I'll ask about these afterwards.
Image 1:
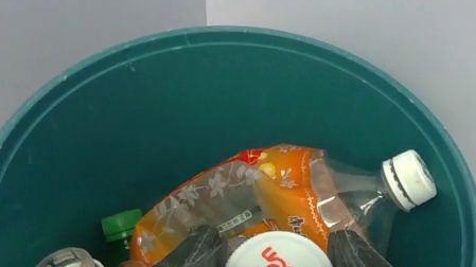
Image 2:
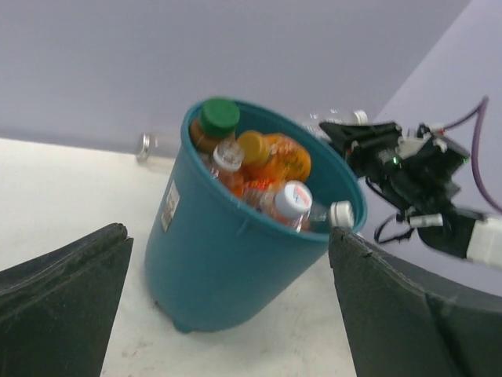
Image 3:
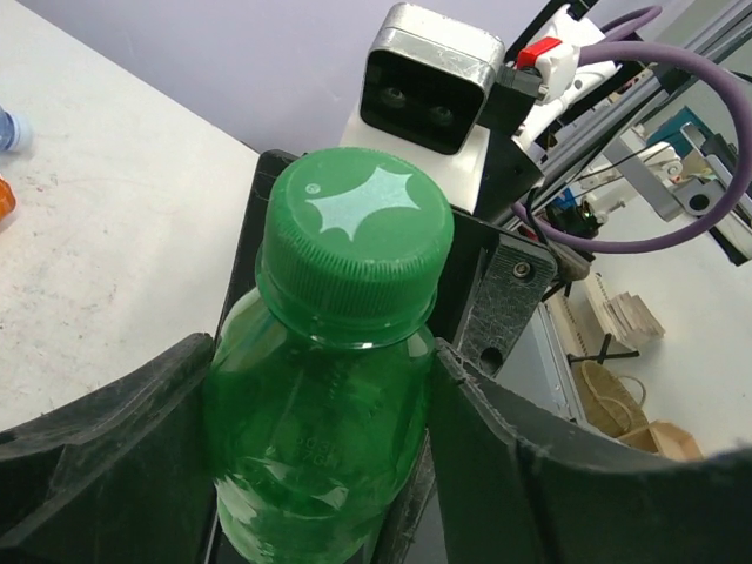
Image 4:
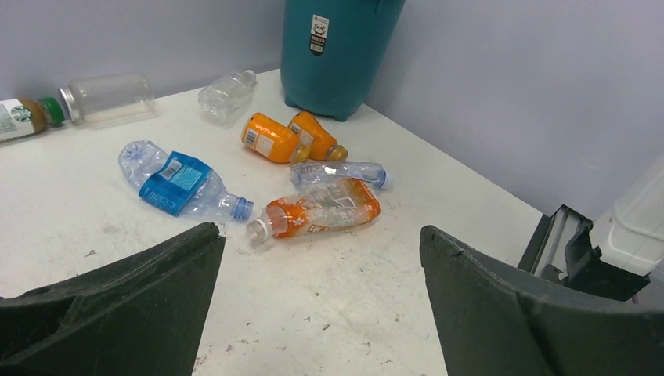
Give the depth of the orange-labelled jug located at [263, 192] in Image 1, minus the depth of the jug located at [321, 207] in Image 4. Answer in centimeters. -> -20.7
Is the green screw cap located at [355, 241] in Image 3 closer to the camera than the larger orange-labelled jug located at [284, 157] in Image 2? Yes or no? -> yes
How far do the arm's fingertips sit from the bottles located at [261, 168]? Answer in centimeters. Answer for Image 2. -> 25.5
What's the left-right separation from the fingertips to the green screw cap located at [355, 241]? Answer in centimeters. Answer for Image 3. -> right by 0.9
